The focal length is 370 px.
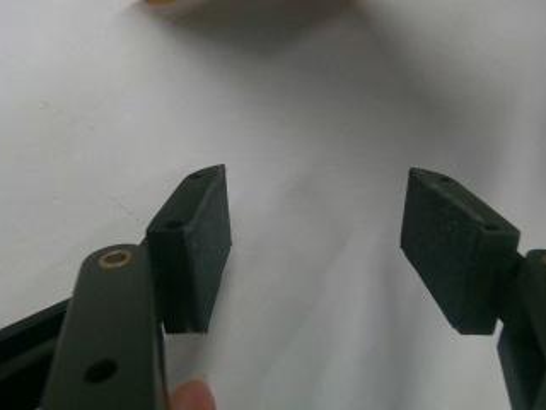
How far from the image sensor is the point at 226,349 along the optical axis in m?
0.104

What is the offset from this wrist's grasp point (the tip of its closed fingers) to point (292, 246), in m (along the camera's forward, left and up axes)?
(0.016, 0.004, -0.018)

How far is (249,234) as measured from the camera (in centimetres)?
12.2

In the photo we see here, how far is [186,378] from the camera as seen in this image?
98 mm

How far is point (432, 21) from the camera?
0.209 m

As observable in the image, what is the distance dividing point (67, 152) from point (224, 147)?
5.1 cm

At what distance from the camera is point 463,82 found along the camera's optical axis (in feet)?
0.620

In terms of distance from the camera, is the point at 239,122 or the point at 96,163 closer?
the point at 96,163

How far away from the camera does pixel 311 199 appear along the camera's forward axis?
0.134 metres

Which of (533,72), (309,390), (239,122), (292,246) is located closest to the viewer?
(309,390)

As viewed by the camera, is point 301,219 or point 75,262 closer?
point 75,262

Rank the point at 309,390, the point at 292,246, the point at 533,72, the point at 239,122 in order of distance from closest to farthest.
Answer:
1. the point at 309,390
2. the point at 292,246
3. the point at 239,122
4. the point at 533,72

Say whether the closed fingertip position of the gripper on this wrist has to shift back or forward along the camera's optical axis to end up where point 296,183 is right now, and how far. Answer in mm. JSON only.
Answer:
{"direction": "forward", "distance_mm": 29}

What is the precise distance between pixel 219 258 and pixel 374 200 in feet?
0.238

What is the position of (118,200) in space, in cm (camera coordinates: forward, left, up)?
(11.8, 4.8, 0.1)

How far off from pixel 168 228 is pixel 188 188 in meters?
0.016

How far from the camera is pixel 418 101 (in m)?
0.174

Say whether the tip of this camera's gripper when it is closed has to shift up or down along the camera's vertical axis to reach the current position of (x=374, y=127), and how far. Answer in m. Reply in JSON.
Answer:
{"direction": "up", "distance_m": 0.029}

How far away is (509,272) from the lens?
6.6cm

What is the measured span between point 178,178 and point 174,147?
13 millimetres

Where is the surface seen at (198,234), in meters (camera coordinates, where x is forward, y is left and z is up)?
(0.075, 0.015, -0.006)

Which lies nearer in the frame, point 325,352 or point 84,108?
point 325,352

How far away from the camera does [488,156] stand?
167mm

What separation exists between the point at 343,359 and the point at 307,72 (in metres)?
0.120

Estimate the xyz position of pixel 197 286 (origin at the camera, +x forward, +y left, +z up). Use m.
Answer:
(0.073, 0.015, -0.016)

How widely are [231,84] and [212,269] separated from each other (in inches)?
3.65

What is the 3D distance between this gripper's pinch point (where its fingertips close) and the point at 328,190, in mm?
32
